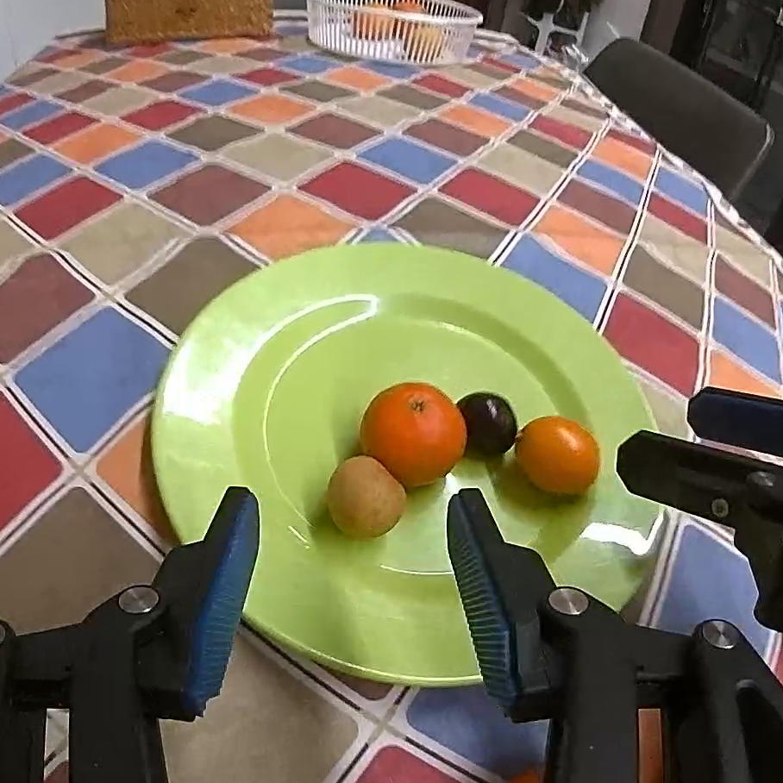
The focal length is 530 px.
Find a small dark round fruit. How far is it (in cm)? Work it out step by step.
Location: (490, 421)
Edge pixels: (481, 392), (498, 455)
Apparent size = √((498 - 481)² + (455 - 392)²) = 65 px
True size ≈ 2.7 cm
Distance = focal length × true size / apparent size = 530 × 2.7 / 65 = 22.0 cm
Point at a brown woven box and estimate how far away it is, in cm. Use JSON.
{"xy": [203, 4], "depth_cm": 61.2}
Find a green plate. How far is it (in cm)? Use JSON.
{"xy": [270, 382], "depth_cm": 23.0}
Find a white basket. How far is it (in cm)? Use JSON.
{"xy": [351, 20], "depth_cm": 59.2}
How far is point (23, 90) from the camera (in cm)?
50.6
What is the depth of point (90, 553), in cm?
17.5
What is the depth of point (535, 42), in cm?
168.4
